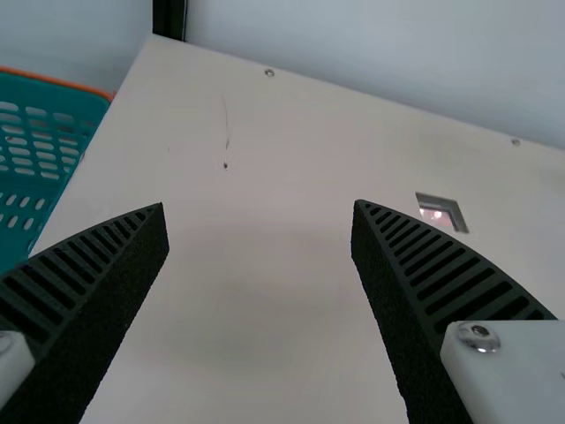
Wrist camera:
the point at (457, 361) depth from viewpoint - 2.5 inches.
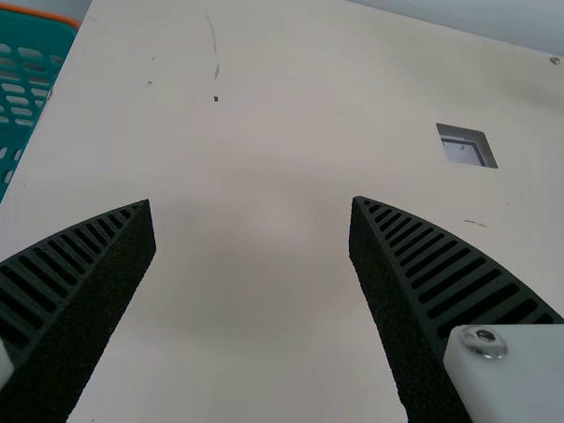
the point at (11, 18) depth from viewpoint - 14.8 inches.
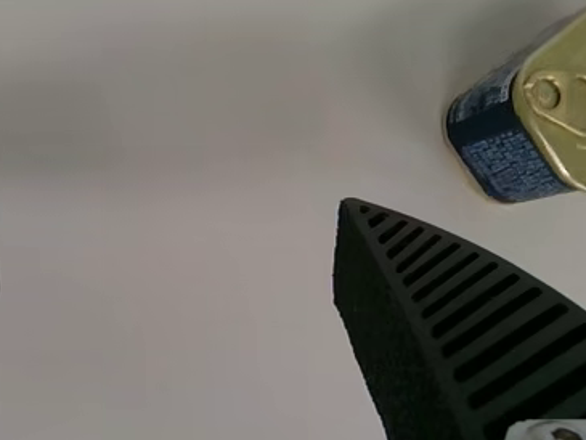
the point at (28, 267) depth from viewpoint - 8.5 inches.
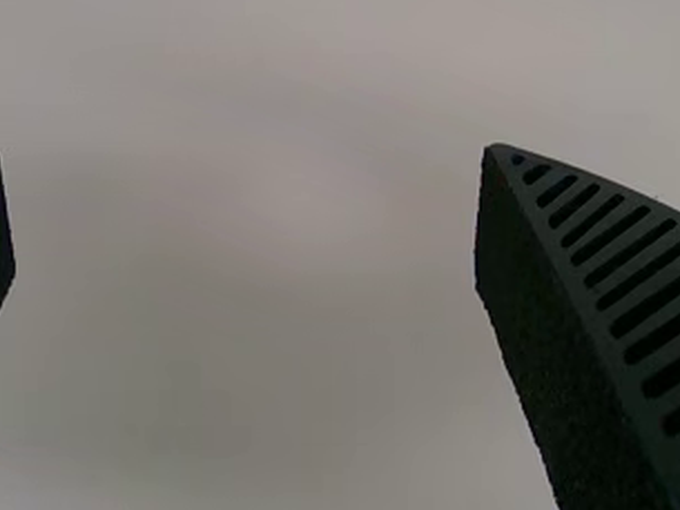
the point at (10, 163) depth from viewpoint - 10.2 inches.
